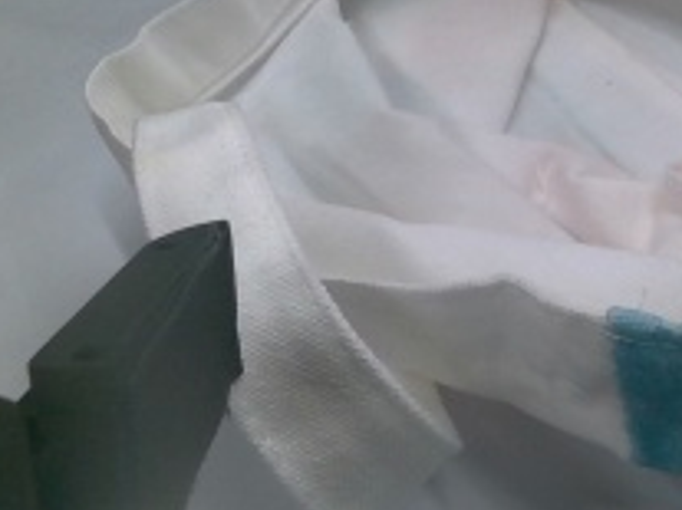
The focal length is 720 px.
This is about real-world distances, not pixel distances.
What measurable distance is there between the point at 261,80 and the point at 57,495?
179 mm

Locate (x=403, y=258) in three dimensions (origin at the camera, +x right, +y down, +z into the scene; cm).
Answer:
(1.3, 0.1, 14.4)

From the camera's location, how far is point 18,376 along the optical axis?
0.693 ft

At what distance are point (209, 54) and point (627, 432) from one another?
0.18 metres

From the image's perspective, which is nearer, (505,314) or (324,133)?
(505,314)

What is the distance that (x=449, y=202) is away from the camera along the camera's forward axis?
174 mm

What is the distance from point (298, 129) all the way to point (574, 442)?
4.44 inches

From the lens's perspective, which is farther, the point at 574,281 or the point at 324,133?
the point at 324,133

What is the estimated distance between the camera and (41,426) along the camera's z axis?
69 mm

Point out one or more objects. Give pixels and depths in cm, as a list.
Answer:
- strap (298, 357): 11.2 cm

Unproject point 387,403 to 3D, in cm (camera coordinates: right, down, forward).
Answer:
(0.7, 2.3, 11.2)

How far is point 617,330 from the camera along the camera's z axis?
0.11m

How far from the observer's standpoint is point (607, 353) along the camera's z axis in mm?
112

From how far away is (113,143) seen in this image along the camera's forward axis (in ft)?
0.68

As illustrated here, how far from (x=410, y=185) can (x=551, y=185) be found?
43 mm

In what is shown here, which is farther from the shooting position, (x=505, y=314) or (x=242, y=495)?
(x=242, y=495)

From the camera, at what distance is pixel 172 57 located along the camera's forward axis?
0.23 metres

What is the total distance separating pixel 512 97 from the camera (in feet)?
0.77
